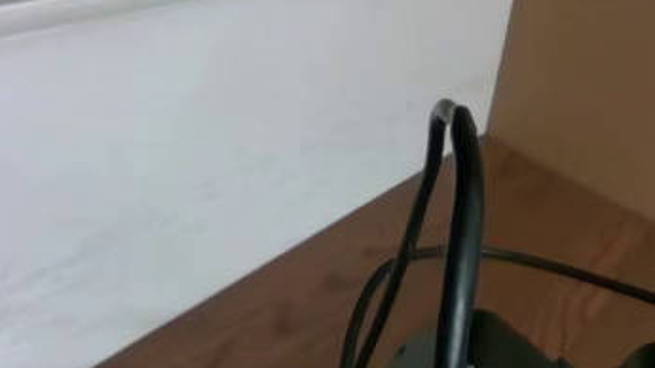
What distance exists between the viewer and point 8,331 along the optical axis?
579mm

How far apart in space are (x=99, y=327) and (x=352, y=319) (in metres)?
0.254

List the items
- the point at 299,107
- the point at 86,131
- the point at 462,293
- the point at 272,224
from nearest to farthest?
the point at 462,293 < the point at 86,131 < the point at 299,107 < the point at 272,224

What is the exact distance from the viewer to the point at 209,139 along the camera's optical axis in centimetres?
63.6

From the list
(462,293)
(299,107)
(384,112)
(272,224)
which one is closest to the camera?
(462,293)

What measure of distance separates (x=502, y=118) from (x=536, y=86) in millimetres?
97

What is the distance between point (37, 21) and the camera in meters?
0.471

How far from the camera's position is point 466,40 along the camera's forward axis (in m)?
0.903

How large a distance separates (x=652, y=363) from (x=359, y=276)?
54.6 centimetres

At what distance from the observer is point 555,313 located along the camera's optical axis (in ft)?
2.453

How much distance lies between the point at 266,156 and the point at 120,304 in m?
0.209

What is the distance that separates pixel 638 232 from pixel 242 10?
0.677 meters

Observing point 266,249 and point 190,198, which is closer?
point 190,198

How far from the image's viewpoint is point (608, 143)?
3.017 ft

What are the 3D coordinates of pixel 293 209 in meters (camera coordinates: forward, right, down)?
(0.793, -0.039, 0.032)

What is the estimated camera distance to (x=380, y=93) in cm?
80.8

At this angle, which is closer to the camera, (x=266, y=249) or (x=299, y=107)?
(x=299, y=107)

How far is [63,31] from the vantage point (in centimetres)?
48.7

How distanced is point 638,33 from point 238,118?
1.878ft

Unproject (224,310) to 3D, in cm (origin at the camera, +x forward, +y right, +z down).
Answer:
(73.5, -11.3, 14.4)

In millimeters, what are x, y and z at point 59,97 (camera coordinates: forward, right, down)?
(510, -199, -66)

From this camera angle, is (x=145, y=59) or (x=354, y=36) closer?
(x=145, y=59)

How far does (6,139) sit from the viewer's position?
19.57 inches
